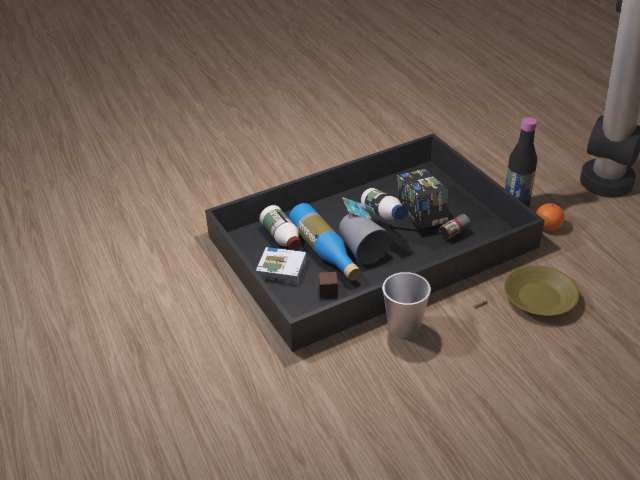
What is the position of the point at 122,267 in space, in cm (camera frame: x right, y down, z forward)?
(-42.0, 5.9, 172.4)

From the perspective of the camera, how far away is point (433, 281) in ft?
5.32

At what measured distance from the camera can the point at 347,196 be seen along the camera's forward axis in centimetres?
189.6

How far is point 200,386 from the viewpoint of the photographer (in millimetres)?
1464

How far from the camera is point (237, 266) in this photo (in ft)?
5.47

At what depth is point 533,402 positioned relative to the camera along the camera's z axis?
4.650 feet

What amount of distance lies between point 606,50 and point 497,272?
1112mm

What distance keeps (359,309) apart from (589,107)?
1.03 m

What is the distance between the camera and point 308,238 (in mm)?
1720

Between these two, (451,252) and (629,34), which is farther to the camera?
(451,252)

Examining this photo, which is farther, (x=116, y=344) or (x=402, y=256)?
(x=402, y=256)

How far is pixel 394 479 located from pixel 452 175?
0.85 m

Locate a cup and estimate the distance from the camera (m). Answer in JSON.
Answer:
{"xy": [371, 245], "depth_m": 1.734}

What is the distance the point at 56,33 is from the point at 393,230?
57.94 inches

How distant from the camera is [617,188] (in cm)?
185.3

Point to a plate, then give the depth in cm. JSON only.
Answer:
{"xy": [541, 290], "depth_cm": 163.1}

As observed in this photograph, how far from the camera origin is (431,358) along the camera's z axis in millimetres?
1503

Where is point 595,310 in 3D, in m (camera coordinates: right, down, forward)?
(0.541, 0.138, 1.589)

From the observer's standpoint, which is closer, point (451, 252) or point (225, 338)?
point (225, 338)
